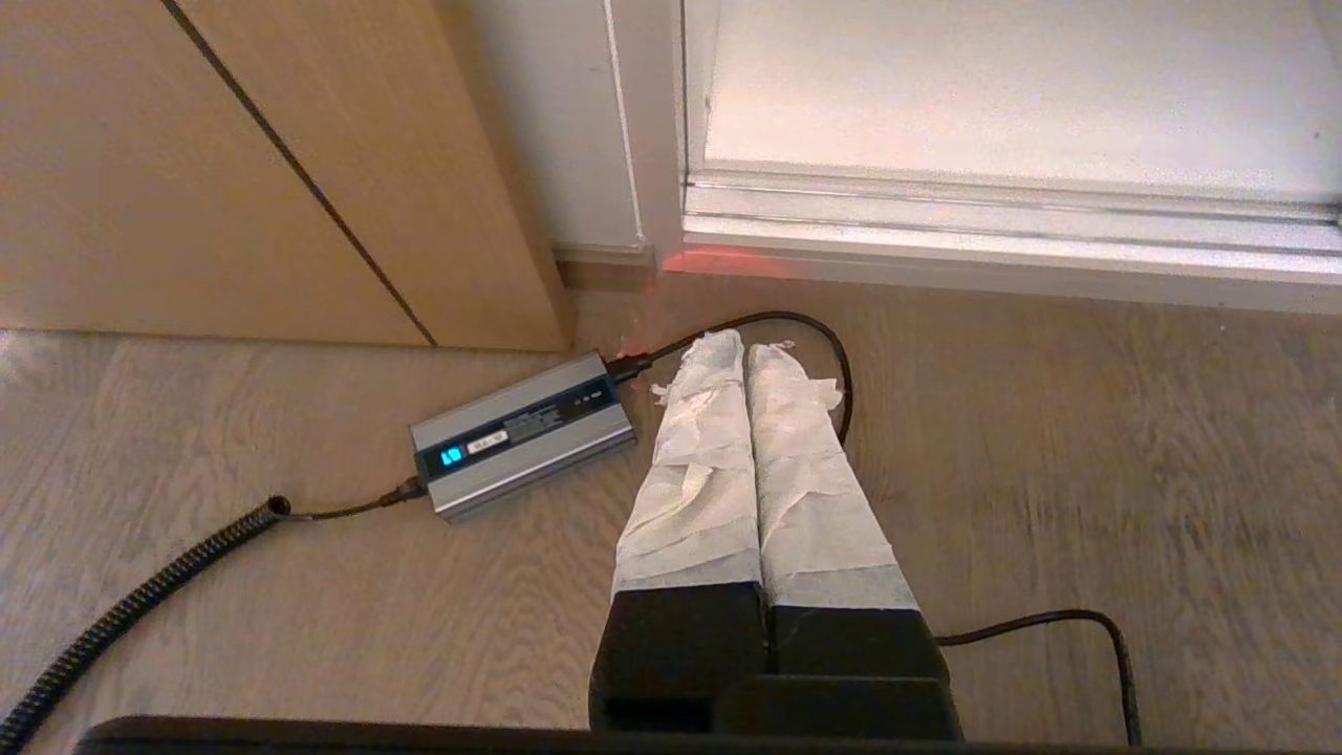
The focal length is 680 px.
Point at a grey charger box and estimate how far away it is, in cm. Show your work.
Location: (523, 433)
Endpoints: (418, 478), (617, 394)
Apparent size = sqrt((617 - 418)^2 + (478 - 394)^2) = 216 px
Actual size: about 23.0 cm
Distance = focal length * actual size / apparent size = 680 * 23.0 / 216 = 72.4 cm
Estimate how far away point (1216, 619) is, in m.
0.680
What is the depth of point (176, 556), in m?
0.756
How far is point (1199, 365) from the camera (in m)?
0.796
